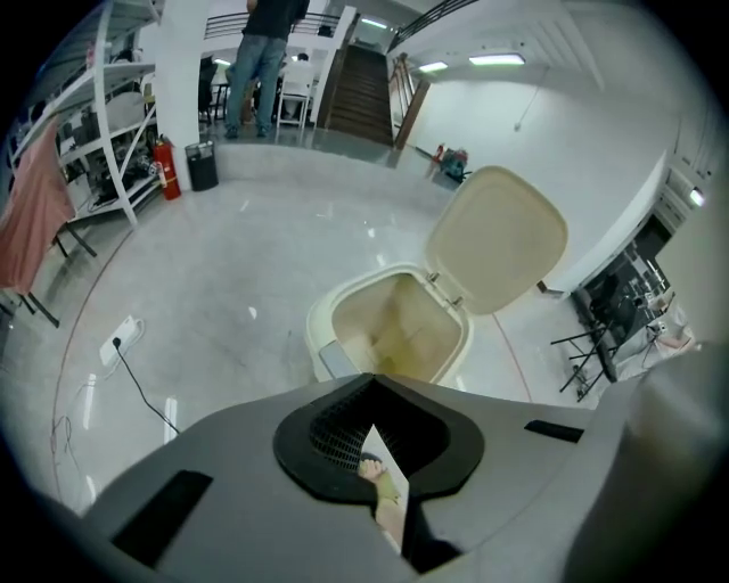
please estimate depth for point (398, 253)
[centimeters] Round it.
Roughly 101cm.

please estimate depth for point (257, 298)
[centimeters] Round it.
Roughly 58cm.

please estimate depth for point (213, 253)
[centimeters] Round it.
Roughly 63cm.

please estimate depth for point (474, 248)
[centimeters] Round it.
Roughly 26cm.

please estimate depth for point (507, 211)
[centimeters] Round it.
Roughly 19cm.

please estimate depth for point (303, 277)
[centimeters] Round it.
Roughly 71cm.

